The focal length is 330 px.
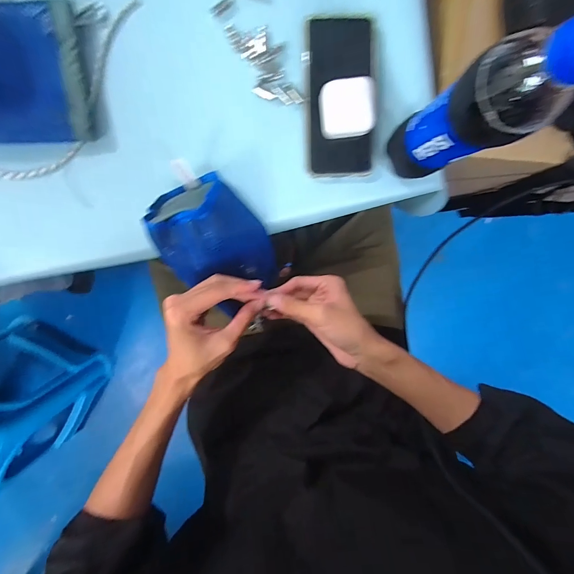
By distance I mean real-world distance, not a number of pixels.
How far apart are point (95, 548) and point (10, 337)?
101.0 centimetres

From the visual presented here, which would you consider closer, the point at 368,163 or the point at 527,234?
the point at 368,163

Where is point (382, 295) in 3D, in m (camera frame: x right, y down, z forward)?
(0.152, 0.014, 0.521)

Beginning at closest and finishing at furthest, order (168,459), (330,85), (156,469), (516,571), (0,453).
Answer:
(516,571) → (330,85) → (156,469) → (168,459) → (0,453)

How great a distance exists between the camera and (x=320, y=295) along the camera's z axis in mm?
399

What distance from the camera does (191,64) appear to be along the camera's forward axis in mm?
366

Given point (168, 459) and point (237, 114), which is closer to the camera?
point (237, 114)

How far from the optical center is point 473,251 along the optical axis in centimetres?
138.2

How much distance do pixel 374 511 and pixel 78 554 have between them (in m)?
0.312

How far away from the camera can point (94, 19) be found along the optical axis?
1.152ft

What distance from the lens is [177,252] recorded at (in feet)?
1.202

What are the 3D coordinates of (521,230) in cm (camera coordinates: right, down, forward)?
(87.0, -20.7, 122.0)

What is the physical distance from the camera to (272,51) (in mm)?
364

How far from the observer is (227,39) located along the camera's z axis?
360 millimetres

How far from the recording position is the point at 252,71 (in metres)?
0.367

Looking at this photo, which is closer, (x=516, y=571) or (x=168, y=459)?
(x=516, y=571)

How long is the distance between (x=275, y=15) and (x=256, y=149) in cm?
13.8

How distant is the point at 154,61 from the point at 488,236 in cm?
133.8

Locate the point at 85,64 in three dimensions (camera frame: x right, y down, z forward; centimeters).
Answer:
(-21.5, -23.7, 35.2)

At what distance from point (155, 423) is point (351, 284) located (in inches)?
13.29

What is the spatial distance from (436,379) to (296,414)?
18.3cm

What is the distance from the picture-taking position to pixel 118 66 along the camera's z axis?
361 millimetres

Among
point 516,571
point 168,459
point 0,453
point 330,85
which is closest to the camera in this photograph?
point 516,571
